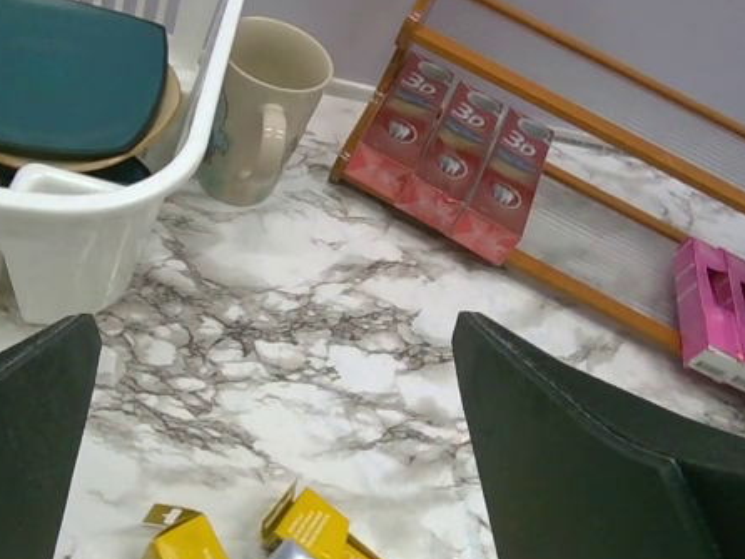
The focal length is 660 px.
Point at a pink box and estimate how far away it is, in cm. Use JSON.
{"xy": [714, 352], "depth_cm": 56.6}
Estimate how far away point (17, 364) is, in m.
0.11
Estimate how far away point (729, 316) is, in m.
0.60
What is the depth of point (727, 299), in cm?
62.2
